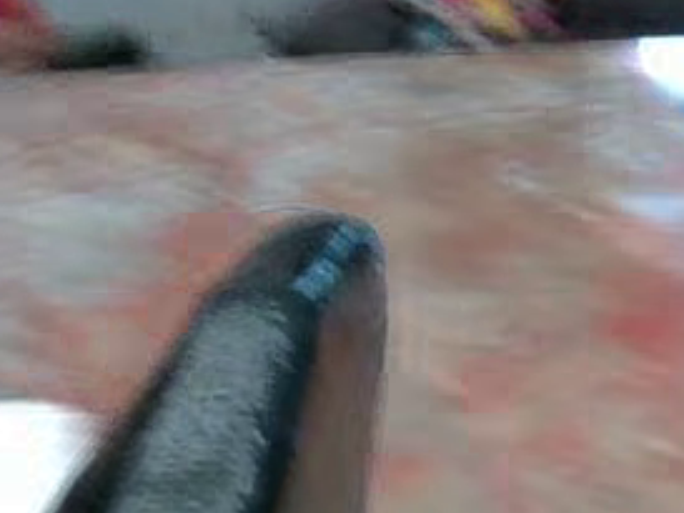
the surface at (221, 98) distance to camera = 887 mm.
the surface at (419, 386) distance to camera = 387 mm.
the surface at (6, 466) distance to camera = 353 mm.
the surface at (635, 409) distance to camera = 349 mm.
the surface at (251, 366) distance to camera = 68 mm.
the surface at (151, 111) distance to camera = 883 mm.
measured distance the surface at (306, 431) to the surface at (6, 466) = 312 mm.
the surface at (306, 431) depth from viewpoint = 66 mm.
